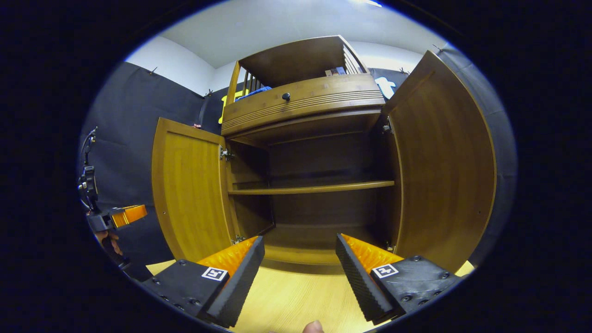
The Euclidean distance from the bare shelf @ (314, 188) to the surface at (245, 232) measures 0.391 m.
Measured from the camera, the surface at (266, 150) is 0.745 m away.
The straight-line distance between the surface at (289, 185) and the surface at (327, 219) is 0.286 m.
Along the camera's viewing axis, the surface at (245, 232) is 0.552 m out.
